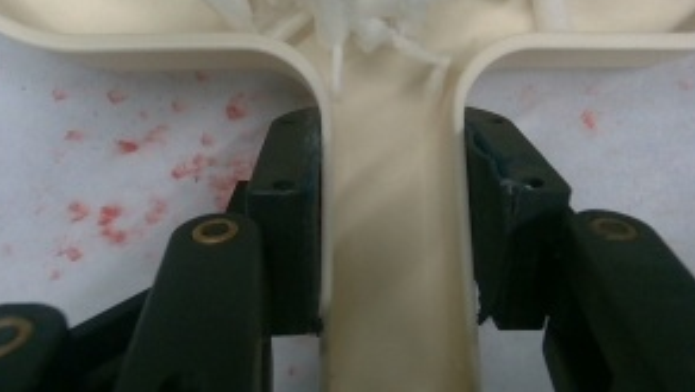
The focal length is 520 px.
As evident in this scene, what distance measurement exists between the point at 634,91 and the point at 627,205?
26mm

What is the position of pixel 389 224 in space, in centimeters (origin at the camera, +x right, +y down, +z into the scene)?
(0.8, 0.5, 9.9)

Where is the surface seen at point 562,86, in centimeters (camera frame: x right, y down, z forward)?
(4.8, -2.4, 11.3)

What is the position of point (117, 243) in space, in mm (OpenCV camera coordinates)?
(-49, 10, 111)

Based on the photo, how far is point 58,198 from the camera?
111mm

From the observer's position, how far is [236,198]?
3.59 inches

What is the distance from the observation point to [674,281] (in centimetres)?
6.1

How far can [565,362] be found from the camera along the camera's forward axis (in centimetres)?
7.3

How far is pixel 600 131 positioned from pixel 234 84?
3.19 inches

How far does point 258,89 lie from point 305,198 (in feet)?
0.144

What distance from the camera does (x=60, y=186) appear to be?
11.1 cm

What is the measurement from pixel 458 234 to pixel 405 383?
29mm

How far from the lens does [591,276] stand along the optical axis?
0.213ft

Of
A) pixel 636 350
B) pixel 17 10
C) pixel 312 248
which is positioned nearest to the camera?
pixel 636 350

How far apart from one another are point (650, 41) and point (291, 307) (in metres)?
0.076

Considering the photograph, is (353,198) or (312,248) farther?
(353,198)

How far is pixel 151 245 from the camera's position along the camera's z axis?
11.1 centimetres

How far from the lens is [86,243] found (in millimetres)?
111

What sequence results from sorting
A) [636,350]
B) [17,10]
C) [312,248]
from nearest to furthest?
[636,350], [312,248], [17,10]

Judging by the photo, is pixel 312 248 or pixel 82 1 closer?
pixel 312 248

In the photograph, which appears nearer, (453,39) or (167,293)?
(167,293)

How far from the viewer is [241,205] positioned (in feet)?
0.293

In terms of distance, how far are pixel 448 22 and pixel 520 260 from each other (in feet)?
0.167
